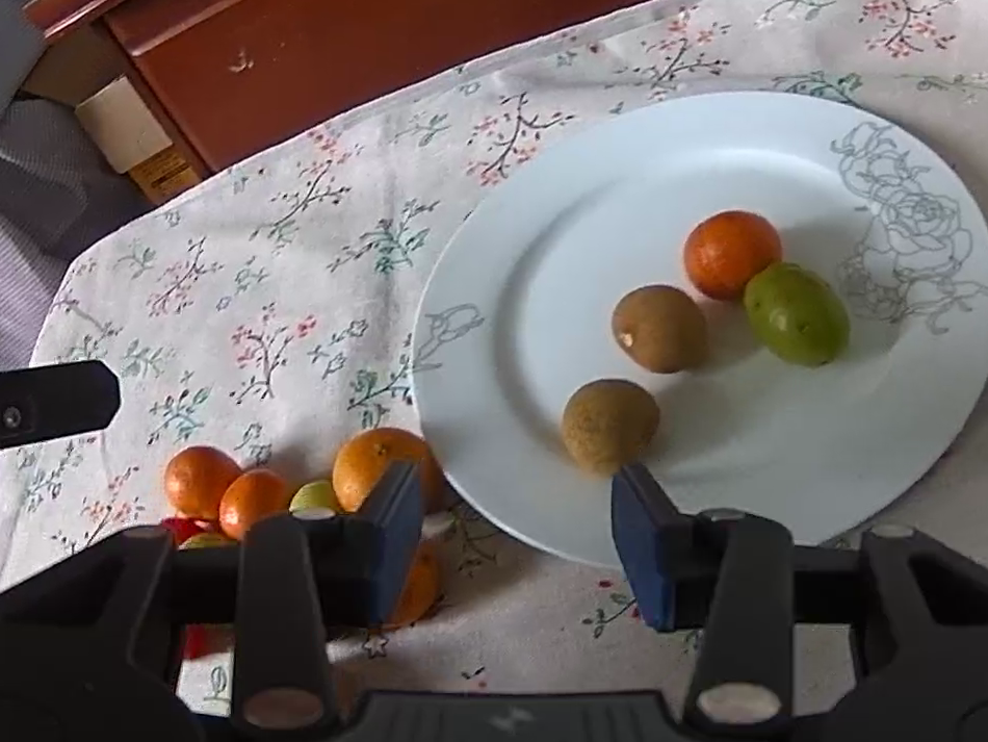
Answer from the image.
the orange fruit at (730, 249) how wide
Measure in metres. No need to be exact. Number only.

0.03

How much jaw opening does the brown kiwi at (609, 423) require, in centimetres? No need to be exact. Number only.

3

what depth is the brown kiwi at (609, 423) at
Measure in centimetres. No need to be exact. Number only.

22

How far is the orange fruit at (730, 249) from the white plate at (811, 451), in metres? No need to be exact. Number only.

0.07

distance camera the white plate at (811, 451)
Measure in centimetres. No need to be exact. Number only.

21

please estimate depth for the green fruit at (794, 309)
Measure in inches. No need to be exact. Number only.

8

